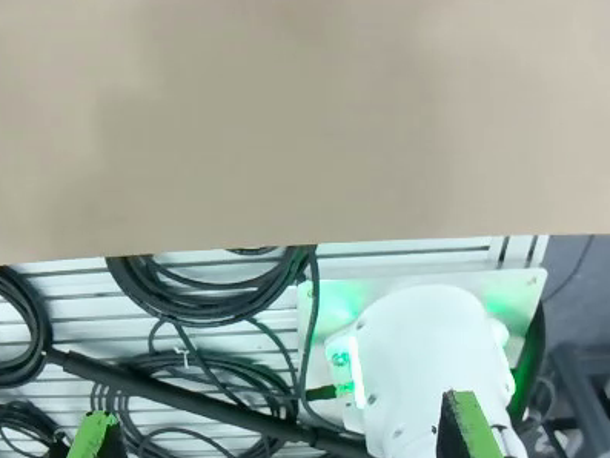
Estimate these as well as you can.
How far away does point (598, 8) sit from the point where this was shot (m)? 0.232 m.
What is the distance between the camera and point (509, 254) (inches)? 19.8 in.
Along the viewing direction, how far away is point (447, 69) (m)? 0.249 m.
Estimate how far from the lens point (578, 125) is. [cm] 26.8 cm.
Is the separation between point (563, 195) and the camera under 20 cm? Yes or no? No.
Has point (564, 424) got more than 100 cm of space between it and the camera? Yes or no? Yes.
